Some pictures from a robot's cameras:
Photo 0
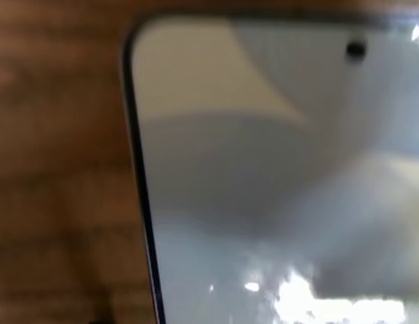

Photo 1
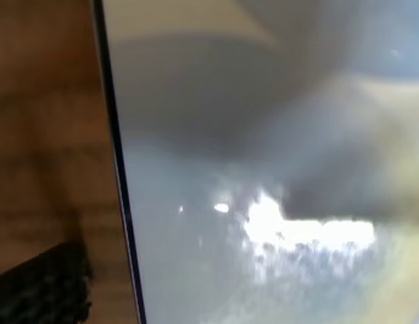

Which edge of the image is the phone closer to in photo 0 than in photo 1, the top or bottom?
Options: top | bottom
bottom

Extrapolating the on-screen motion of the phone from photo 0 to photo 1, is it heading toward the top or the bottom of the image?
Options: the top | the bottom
the top

